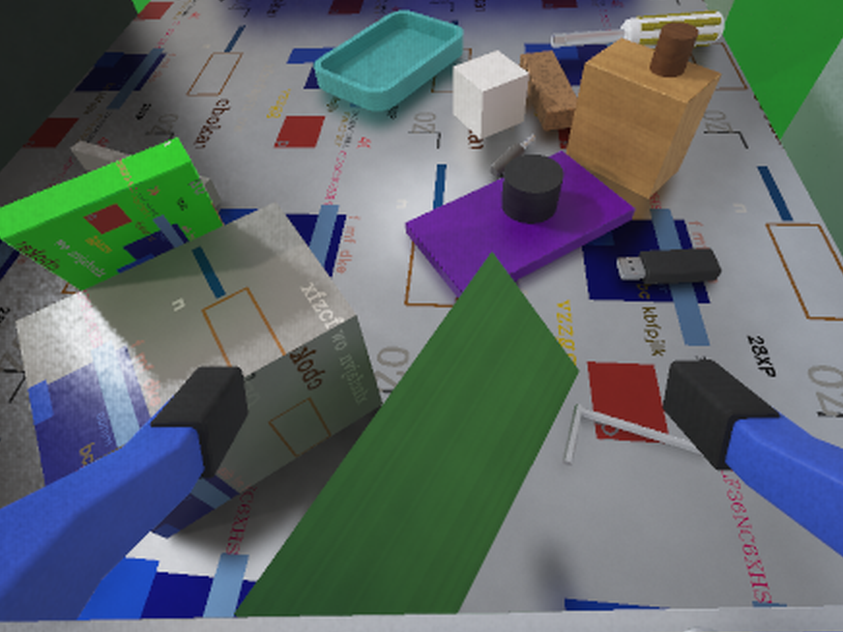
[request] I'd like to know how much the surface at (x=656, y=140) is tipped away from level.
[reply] 90 degrees.
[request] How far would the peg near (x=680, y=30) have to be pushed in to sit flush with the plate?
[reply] 0.021 metres.
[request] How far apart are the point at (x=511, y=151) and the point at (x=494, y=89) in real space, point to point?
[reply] 0.042 metres.
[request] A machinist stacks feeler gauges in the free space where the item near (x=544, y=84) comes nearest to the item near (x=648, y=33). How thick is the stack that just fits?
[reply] 0.016 metres.
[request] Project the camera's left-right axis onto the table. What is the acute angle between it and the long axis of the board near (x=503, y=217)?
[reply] 30 degrees.
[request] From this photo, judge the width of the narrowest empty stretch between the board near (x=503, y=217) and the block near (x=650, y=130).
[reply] 0.006 metres.
